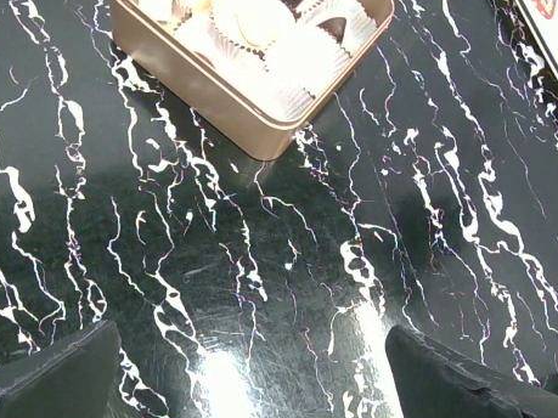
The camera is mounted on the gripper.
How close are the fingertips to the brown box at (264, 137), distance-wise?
I'd put it at 260 mm.
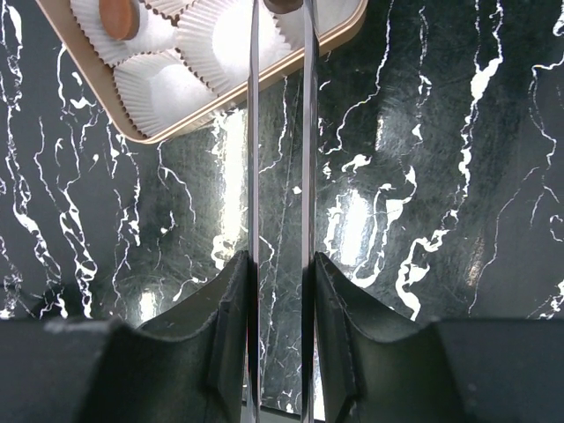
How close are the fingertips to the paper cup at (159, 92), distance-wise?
I'd put it at 198 mm.
